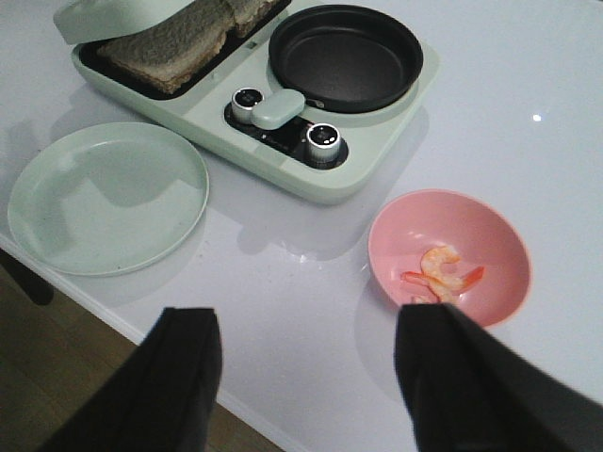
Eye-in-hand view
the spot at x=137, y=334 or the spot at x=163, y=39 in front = the spot at x=137, y=334
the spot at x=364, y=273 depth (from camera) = 43.7 centimetres
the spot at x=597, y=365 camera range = 39.4 centimetres
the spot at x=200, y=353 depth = 9.4 centimetres
